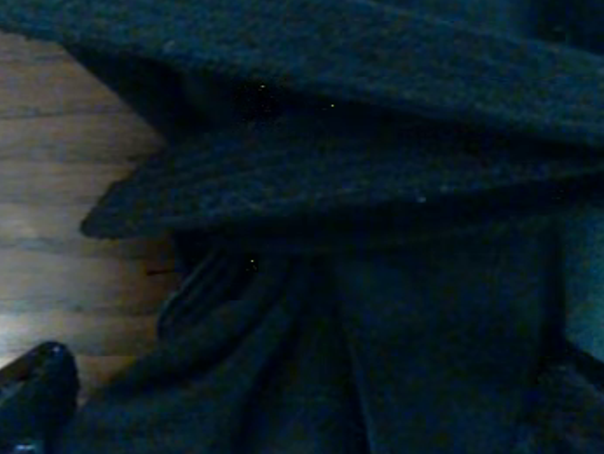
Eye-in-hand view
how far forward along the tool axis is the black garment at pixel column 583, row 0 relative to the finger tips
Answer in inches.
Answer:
approximately 1.6 inches
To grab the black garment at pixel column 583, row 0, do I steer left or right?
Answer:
right
